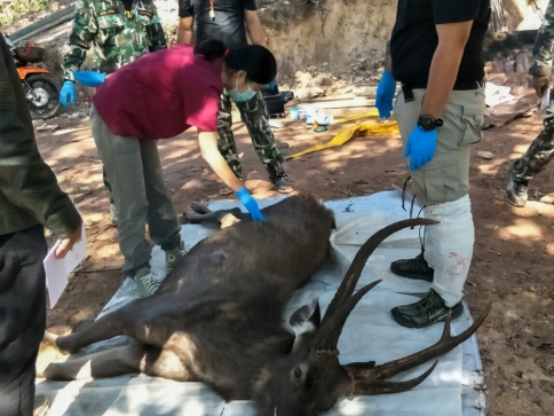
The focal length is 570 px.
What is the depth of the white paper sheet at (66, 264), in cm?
226.2
